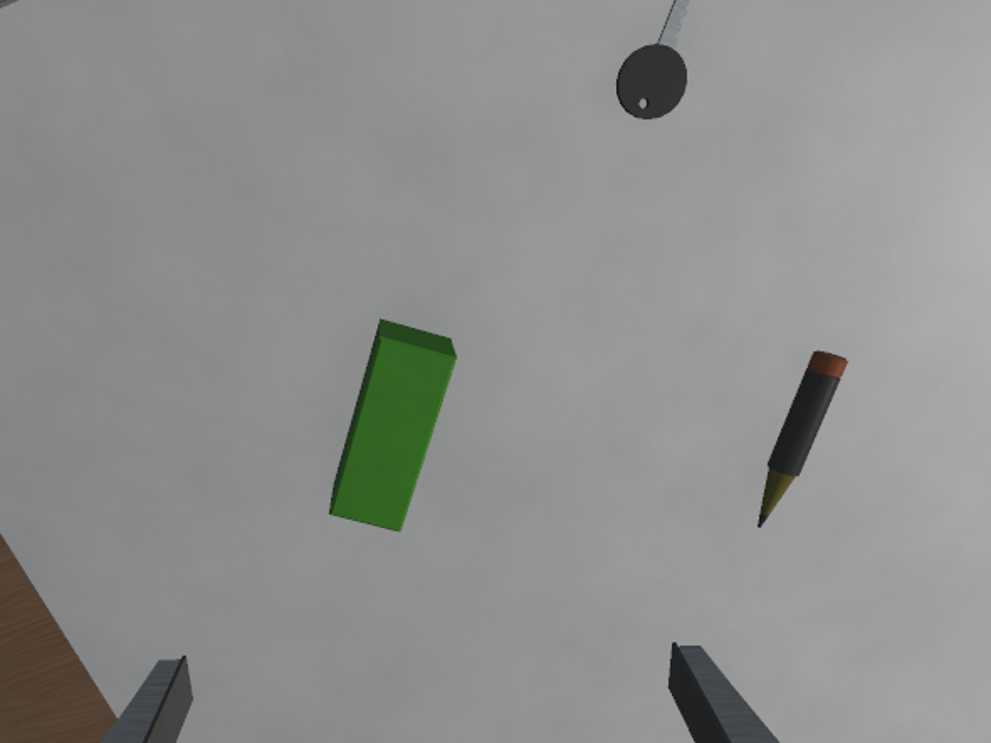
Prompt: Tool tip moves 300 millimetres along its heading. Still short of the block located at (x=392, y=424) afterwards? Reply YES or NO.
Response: NO

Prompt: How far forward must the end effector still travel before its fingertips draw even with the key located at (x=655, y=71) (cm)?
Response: 18.2 centimetres forward.

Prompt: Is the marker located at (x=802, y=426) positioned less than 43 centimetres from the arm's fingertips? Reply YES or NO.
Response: YES

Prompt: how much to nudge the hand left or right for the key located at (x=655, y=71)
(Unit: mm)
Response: From here, 91 millimetres right.

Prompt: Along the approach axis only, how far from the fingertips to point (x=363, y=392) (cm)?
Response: 15.1 centimetres in the pointing direction.

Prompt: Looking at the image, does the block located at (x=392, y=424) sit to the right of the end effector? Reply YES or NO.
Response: NO

